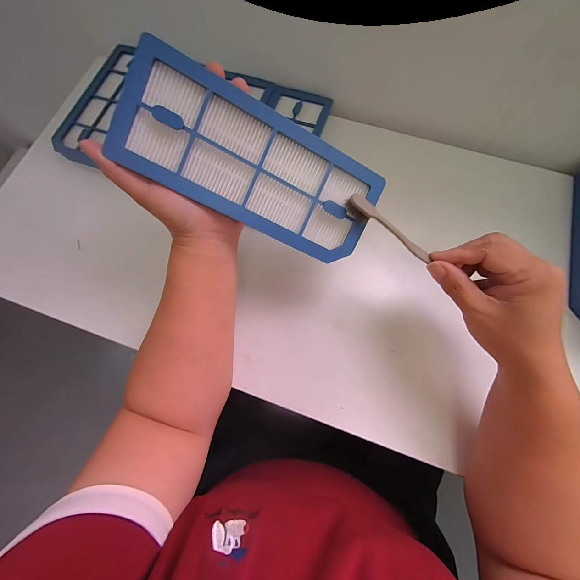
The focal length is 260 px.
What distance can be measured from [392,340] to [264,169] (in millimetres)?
225

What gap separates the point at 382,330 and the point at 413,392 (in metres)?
0.07

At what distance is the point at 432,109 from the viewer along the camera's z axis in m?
0.34

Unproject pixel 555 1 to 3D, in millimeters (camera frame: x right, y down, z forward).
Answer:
(242, -263, 233)

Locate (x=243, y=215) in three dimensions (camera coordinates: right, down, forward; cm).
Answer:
(-3.8, -6.2, 21.4)

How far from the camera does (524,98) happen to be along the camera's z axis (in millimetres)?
294

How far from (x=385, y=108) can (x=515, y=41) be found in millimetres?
141

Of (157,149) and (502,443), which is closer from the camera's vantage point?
(157,149)

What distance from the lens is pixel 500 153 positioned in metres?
0.36

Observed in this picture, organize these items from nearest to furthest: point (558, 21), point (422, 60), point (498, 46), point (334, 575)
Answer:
point (334, 575), point (558, 21), point (498, 46), point (422, 60)

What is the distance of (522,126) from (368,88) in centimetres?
20.0

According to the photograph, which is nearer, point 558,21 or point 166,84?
point 166,84

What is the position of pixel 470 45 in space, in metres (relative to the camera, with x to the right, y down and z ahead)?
(0.204, -0.277, 0.290)

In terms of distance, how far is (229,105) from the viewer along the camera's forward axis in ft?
0.64

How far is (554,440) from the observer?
187mm

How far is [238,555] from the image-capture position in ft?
0.53

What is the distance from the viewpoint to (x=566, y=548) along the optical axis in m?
0.18

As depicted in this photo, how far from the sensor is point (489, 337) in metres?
0.20

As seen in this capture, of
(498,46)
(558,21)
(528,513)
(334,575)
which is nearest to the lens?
(334,575)

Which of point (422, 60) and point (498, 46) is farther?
point (422, 60)

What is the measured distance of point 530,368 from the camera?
0.19 meters

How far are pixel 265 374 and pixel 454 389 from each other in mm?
203

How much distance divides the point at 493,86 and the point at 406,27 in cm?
12.6
